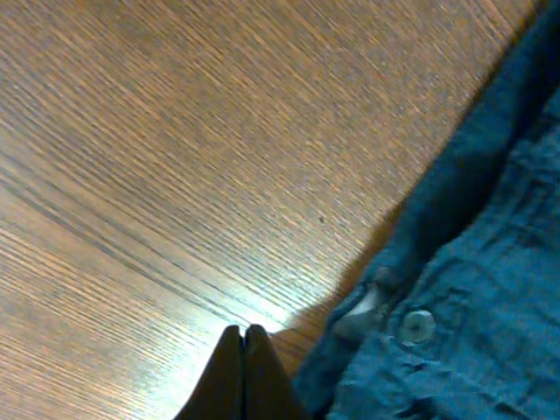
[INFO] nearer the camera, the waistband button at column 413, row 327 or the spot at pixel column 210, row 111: the spot at pixel column 210, row 111
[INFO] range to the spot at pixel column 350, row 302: 19 cm
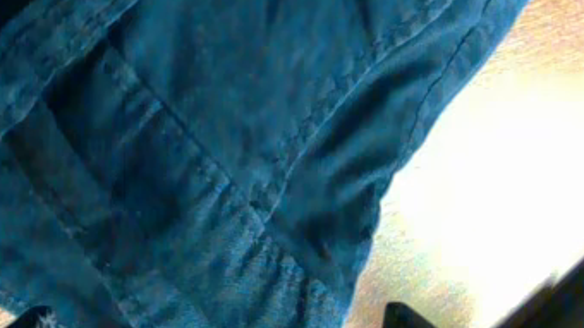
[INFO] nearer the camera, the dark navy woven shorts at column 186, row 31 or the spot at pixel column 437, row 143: the dark navy woven shorts at column 186, row 31
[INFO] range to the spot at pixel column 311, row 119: 14 cm
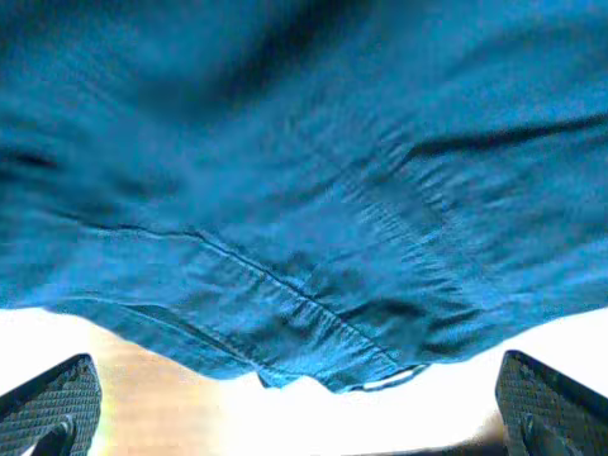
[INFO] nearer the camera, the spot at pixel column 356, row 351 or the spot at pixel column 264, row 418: the spot at pixel column 356, row 351
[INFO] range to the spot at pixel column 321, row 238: 17 cm
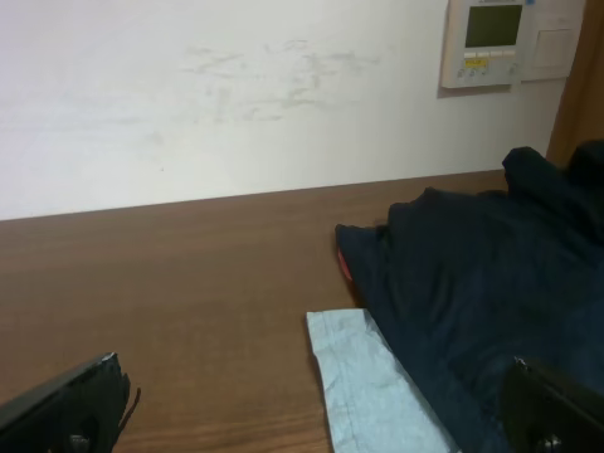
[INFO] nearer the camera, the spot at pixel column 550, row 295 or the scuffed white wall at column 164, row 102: the spot at pixel column 550, row 295
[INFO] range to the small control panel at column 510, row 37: 60 cm
